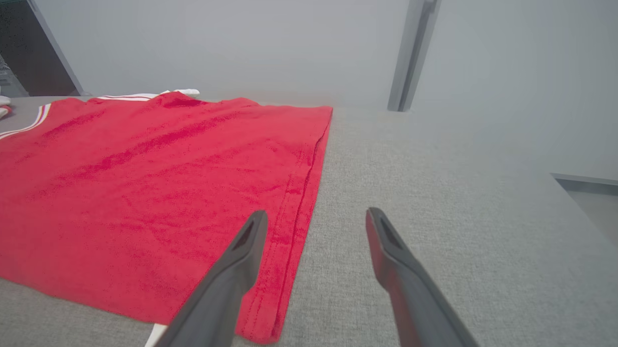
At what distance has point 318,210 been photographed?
0.724ft

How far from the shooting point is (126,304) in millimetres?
153

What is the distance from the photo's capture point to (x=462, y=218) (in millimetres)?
221

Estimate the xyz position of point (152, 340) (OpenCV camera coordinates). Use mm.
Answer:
(-95, 101, 139)

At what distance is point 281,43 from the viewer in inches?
25.11

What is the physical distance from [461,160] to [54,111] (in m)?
0.570

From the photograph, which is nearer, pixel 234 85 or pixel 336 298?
pixel 336 298

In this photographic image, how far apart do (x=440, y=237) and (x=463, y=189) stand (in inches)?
3.08

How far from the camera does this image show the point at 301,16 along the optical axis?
59.7cm

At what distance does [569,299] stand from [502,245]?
0.057 metres

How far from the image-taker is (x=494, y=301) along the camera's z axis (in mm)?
163

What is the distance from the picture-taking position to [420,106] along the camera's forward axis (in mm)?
680

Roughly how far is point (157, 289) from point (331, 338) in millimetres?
120

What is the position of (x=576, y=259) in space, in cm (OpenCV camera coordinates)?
(22.8, 7.2, 19.1)

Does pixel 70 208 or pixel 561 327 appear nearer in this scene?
pixel 561 327

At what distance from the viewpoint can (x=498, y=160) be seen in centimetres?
29.9

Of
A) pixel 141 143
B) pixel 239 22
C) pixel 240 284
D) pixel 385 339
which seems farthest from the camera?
pixel 239 22

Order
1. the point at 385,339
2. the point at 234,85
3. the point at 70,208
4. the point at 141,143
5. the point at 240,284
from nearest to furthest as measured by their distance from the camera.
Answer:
the point at 240,284 < the point at 385,339 < the point at 70,208 < the point at 141,143 < the point at 234,85

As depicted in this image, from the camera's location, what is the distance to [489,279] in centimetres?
17.7

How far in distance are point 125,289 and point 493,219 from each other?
0.305 metres

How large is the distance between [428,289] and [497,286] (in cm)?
16.2

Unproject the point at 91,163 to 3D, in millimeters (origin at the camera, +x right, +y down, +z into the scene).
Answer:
(-227, -10, 257)
